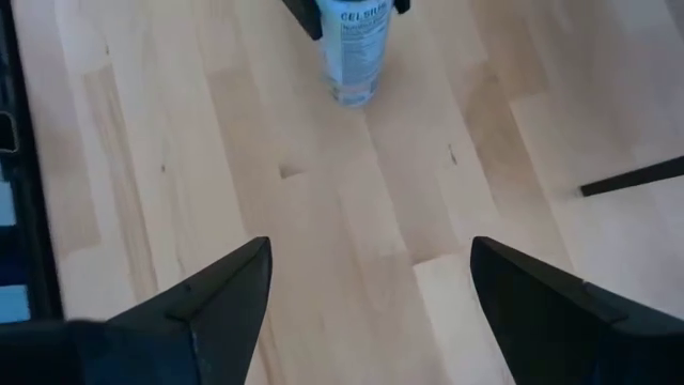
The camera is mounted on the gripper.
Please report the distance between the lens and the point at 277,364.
12.3 in
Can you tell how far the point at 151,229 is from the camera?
13.2 in
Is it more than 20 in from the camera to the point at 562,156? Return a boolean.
false
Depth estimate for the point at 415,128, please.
13.4 in
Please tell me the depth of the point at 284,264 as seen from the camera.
12.8 in
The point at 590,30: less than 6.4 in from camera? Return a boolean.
false
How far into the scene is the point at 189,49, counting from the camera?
14.3 in
